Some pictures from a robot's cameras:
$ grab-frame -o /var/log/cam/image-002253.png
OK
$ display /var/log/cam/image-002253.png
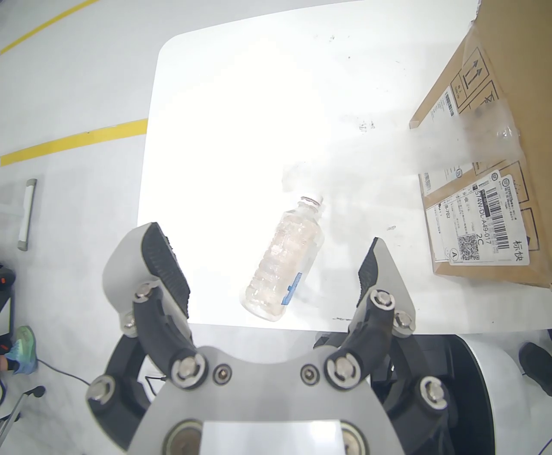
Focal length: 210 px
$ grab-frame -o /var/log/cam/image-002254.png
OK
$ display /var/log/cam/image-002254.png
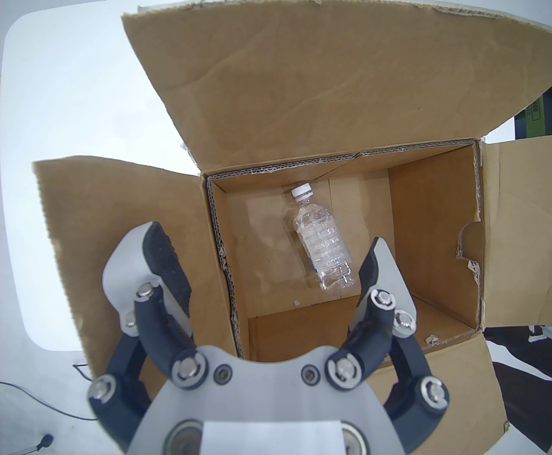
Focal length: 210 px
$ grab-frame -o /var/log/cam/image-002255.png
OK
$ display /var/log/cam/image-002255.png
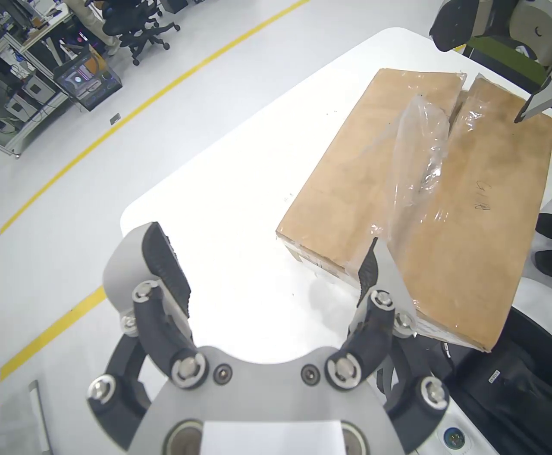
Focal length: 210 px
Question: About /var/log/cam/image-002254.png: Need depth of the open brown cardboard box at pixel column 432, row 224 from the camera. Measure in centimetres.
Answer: 28.9 centimetres.

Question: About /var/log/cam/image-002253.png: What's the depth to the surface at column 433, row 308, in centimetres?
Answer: The surface at column 433, row 308 sits about 27.5 centimetres away.

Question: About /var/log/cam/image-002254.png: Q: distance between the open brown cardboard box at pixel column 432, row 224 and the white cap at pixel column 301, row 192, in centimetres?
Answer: The distance is about 19.3 centimetres.

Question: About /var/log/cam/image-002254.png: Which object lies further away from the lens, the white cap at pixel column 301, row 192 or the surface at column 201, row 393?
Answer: The white cap at pixel column 301, row 192 is the more distant one.

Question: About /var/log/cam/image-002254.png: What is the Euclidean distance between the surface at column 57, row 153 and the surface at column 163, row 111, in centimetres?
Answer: Roughly 18.4 centimetres.

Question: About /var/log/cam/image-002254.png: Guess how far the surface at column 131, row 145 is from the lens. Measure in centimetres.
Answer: About 31.8 centimetres.

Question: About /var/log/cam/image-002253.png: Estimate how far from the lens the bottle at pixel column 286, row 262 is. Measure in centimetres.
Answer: Roughly 27.0 centimetres from the viewpoint.

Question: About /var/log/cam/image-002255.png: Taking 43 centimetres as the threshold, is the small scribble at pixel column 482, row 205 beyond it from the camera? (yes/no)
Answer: no

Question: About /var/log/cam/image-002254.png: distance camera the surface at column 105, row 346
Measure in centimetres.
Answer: I'd estimate 8.3 centimetres.

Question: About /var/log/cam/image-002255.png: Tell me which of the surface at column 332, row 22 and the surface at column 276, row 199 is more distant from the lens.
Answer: The surface at column 332, row 22 is the farther one.

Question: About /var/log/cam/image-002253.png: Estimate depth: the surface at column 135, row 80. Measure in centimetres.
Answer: 124.4 centimetres from the camera.

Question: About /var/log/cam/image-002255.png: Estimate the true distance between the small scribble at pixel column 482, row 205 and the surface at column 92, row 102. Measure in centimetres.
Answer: Close to 315.8 centimetres.

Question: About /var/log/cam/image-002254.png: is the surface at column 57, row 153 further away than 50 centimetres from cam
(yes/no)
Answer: no

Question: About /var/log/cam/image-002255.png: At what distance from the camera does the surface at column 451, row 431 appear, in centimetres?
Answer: I'd estimate 41.3 centimetres.

